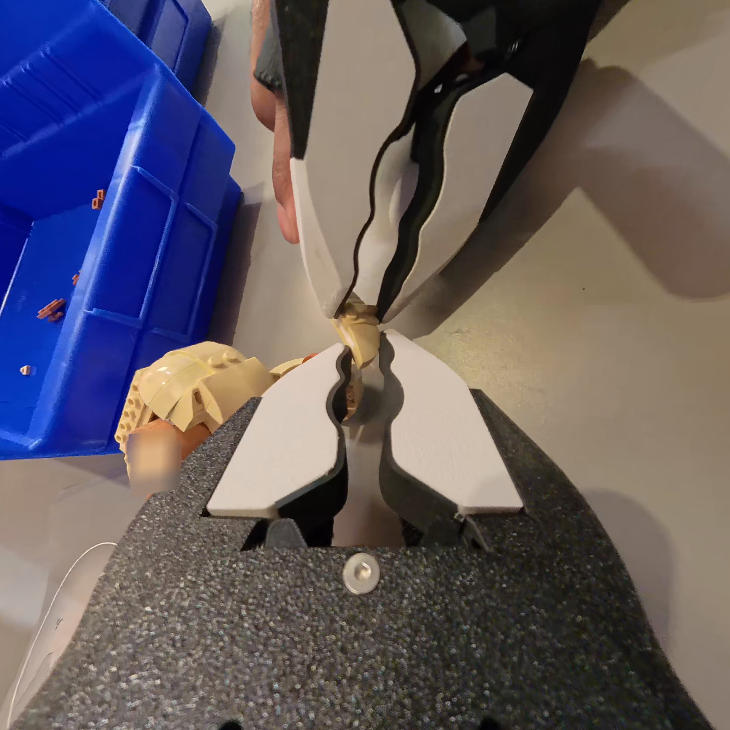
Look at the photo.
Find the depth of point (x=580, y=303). 0.128 meters
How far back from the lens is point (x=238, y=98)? 0.268 meters
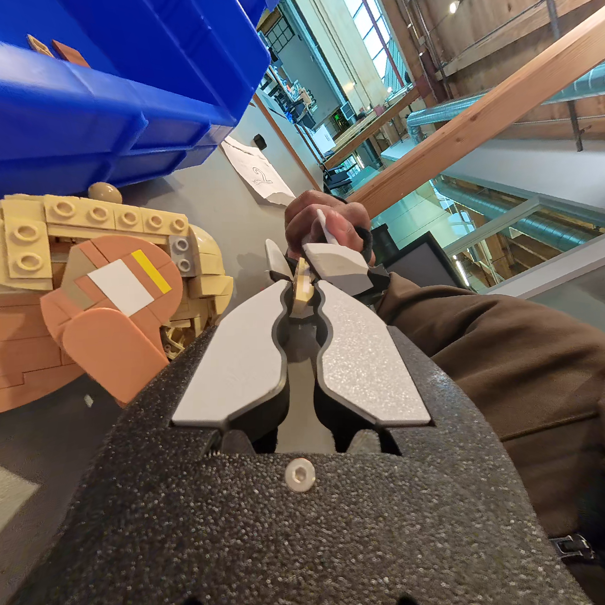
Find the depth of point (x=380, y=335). 0.090 meters
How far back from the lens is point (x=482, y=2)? 3.124 meters
